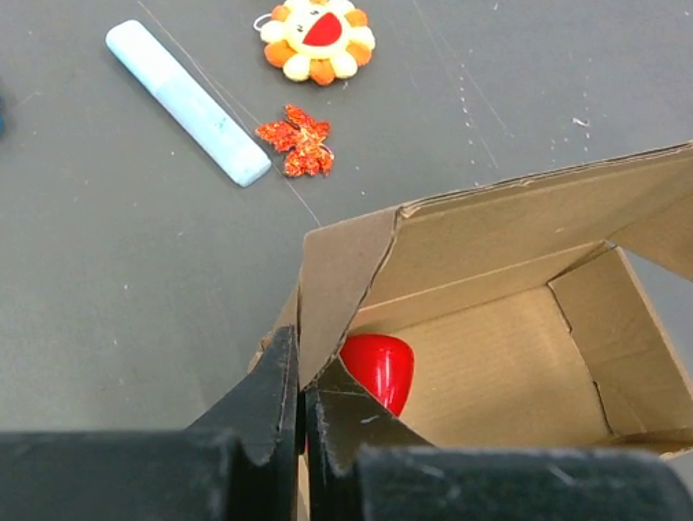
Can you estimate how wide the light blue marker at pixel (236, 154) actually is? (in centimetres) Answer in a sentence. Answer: The span of the light blue marker at pixel (236, 154) from edge to edge is 2.2 centimetres.
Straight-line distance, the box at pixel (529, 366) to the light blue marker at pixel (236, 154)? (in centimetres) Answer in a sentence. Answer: The distance separating the box at pixel (529, 366) and the light blue marker at pixel (236, 154) is roughly 19.1 centimetres.
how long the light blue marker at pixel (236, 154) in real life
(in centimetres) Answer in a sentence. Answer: Physically, the light blue marker at pixel (236, 154) is about 11.8 centimetres in length.
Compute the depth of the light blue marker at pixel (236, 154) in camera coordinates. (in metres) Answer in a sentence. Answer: Looking through the camera, the light blue marker at pixel (236, 154) is about 0.285 metres away.
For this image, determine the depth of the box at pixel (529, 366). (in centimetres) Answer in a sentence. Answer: The depth of the box at pixel (529, 366) is 27.9 centimetres.
